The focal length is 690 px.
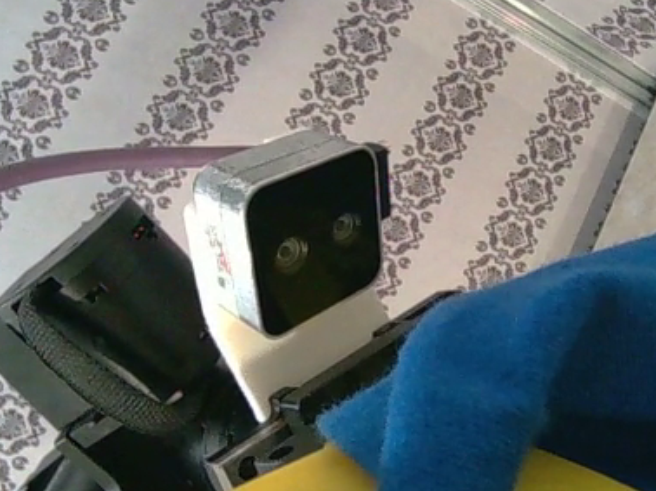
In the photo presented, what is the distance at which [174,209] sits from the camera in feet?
2.489

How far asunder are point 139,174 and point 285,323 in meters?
0.607

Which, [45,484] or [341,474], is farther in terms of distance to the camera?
[45,484]

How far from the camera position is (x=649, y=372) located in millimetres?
88

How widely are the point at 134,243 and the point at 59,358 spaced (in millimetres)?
44

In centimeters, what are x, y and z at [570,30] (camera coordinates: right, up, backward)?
(29.6, 26.3, -79.2)

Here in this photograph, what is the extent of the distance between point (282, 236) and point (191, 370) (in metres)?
0.089

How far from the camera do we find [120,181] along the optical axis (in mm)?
752

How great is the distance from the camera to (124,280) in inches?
9.13

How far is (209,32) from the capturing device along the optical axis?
2.500ft

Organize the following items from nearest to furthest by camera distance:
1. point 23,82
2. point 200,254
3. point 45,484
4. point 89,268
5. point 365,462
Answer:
point 365,462, point 200,254, point 89,268, point 45,484, point 23,82

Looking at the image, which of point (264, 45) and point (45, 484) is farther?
point (264, 45)

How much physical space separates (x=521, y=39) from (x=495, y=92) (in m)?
0.077

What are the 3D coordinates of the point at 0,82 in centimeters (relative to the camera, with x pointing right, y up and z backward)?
(-33.3, 16.8, -73.2)

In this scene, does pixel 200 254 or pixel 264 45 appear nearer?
pixel 200 254

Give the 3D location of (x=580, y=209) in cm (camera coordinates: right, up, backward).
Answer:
(31.7, 4.5, -82.6)

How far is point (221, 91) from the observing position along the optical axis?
0.766 metres

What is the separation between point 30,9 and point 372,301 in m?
0.674

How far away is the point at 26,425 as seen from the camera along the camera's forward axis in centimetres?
74.6

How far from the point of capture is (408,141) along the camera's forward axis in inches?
31.42

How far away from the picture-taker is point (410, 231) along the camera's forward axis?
31.52 inches

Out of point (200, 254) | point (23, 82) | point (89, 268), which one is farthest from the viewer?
point (23, 82)

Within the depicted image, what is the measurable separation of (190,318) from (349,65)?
59.6 centimetres
